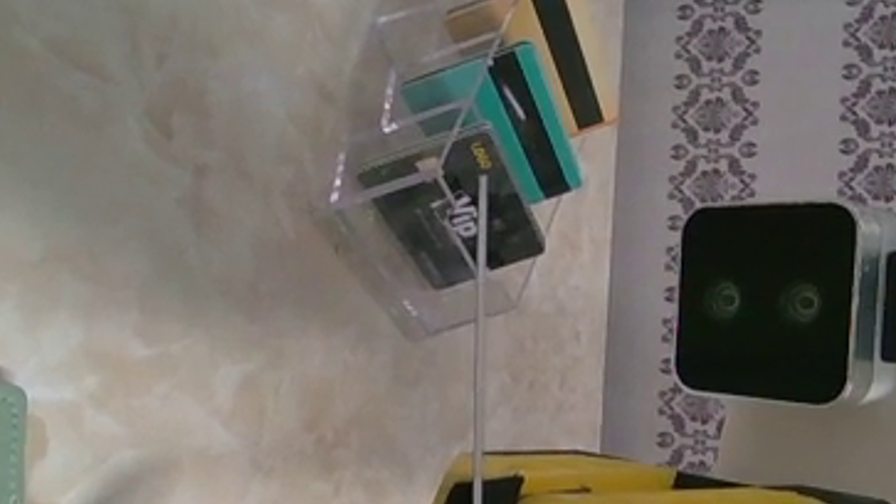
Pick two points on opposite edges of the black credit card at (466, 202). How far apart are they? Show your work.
Real size ≈ 5.4 cm
Opposite edges: (399, 239), (510, 179)
Size in the image = √((510 − 399)² + (239 − 179)²) = 126 px
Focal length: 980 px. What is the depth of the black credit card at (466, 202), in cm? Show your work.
Depth = focal length × real size ÷ size in the image = 980 × 5.4 ÷ 126 = 42.0 cm
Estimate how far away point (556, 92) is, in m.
0.41
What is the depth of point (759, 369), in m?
0.20
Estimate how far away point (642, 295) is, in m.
0.80
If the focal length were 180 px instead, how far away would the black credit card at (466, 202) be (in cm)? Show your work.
Depth = focal length × real size ÷ size in the image = 180 × 5.4 ÷ 126 = 7.7 cm
